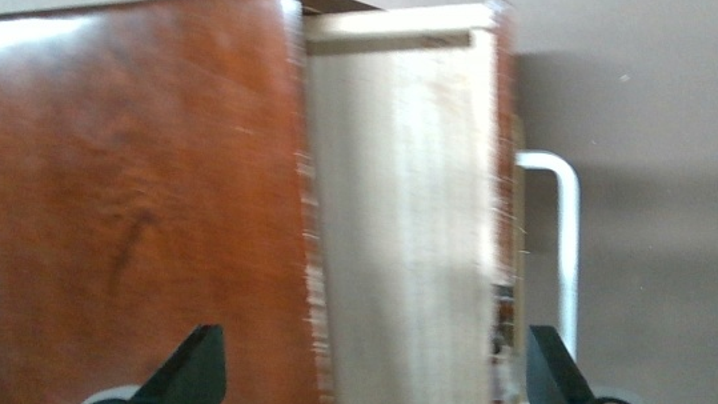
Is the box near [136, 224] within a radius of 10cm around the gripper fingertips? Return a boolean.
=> false
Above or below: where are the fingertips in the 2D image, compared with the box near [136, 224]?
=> below
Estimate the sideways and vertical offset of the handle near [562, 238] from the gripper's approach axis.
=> right by 14.1cm and down by 3.5cm
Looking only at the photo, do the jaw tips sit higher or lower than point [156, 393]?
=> higher
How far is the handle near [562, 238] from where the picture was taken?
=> 43.3cm
